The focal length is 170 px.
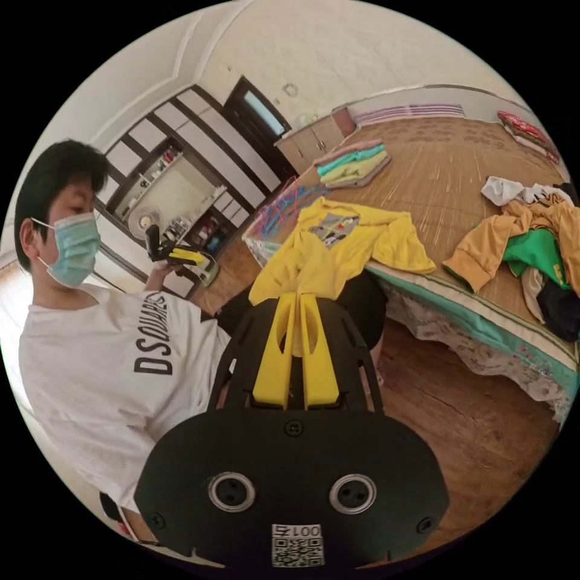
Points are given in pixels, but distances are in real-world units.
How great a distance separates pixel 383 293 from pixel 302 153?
268.4 cm

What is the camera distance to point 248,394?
0.198 ft

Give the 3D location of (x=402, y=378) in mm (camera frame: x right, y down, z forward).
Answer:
(585, 437, 717)

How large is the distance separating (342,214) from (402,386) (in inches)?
34.91

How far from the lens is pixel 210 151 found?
2385 millimetres

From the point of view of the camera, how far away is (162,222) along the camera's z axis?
273.4 cm

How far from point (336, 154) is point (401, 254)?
2.113 ft

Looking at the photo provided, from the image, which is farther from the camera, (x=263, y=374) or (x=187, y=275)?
(x=187, y=275)

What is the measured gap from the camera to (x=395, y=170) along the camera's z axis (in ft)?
2.070

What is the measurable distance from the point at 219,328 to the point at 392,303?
0.559 meters

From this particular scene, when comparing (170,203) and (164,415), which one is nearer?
(164,415)

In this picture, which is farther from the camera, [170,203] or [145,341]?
[170,203]

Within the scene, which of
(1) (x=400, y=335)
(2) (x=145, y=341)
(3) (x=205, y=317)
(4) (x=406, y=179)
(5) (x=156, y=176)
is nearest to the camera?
(2) (x=145, y=341)

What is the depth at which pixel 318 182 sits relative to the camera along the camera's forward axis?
1.002 meters

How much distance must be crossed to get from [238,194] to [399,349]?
3650mm

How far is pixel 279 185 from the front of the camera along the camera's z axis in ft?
11.225

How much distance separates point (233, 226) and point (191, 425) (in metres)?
3.763

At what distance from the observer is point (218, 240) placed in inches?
130.26

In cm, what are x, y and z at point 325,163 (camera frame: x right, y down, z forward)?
(18.4, -69.4, 73.2)

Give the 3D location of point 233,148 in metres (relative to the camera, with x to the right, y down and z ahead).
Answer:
(-1.156, -2.964, 2.567)

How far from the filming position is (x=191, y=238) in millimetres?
2994

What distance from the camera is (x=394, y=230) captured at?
0.409 metres

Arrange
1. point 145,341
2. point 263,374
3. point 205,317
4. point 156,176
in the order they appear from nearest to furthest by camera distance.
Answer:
1. point 263,374
2. point 145,341
3. point 205,317
4. point 156,176
